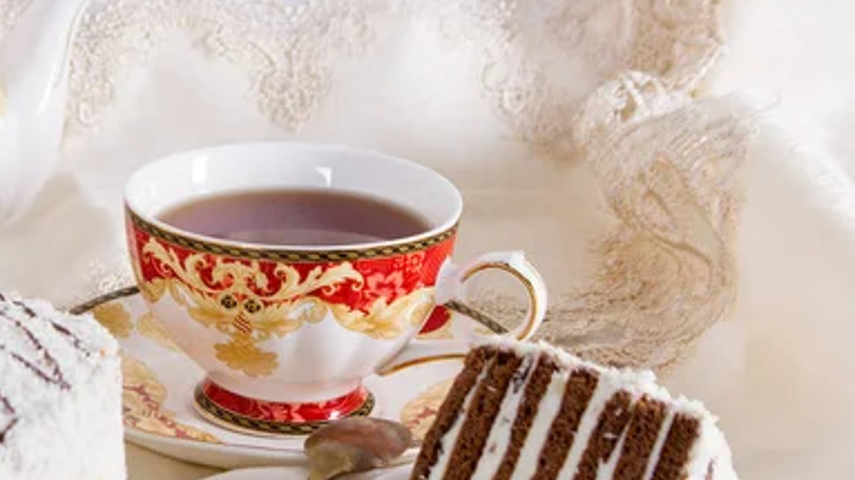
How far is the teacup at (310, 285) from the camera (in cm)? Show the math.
Opposite edges: (137, 285), (546, 285)
Real size ≈ 13.3 cm
Size in the image = 546 - 137 = 409 px
Focal length ≈ 2940 px
Depth = focal length · real size / size in the image = 2940 · 13.3 / 409 = 95.6 cm
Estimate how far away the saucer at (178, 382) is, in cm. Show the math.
Opposite edges: (73, 307), (452, 380)
Real size ≈ 13.0 cm
Size in the image = √((452 - 73)² + (380 - 307)²) = 386 px
Depth = focal length · real size / size in the image = 2940 · 13.0 / 386 = 99.0 cm
